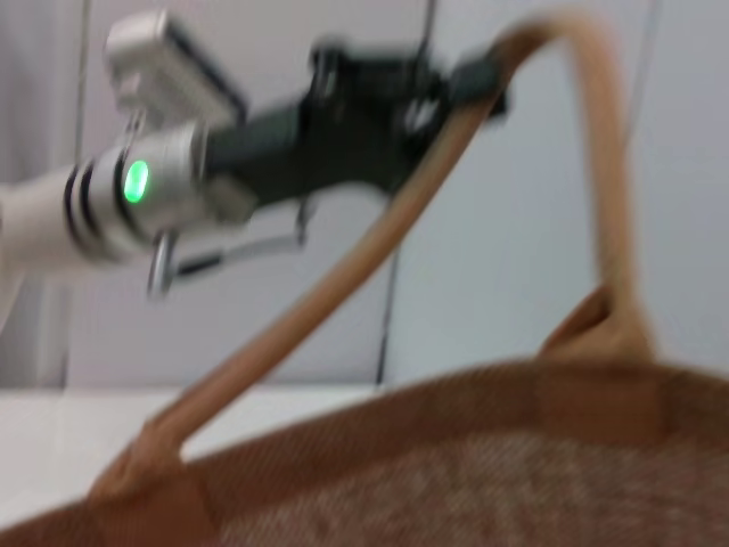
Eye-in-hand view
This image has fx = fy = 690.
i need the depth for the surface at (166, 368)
Depth: 34.7 inches.
